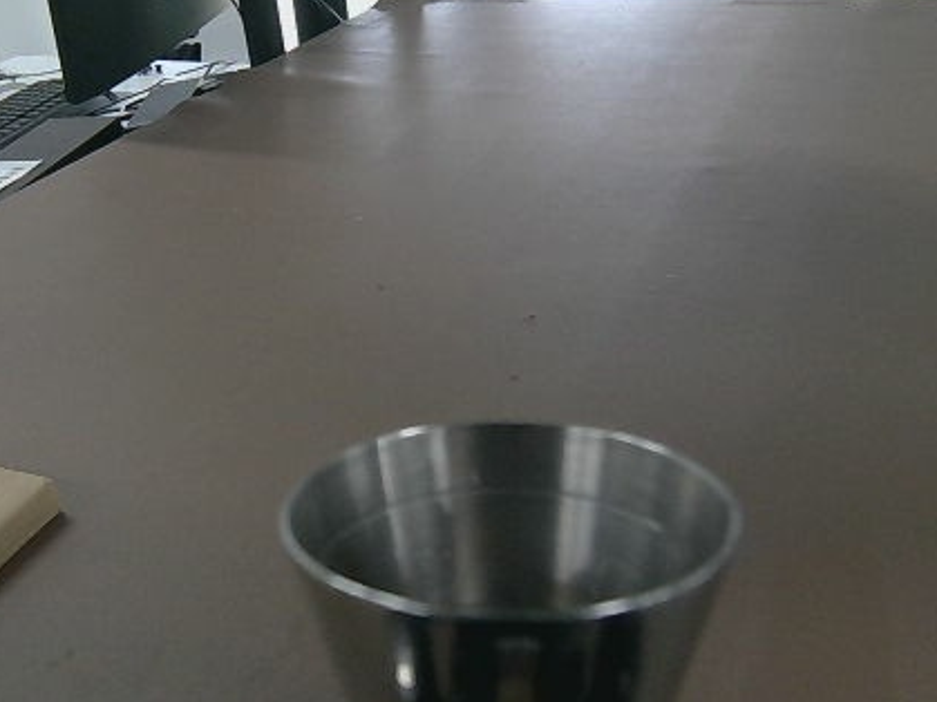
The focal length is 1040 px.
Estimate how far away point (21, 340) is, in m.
0.577
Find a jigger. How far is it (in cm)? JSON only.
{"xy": [513, 577], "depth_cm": 15.8}
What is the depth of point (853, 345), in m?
0.503
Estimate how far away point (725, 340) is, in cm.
51.7
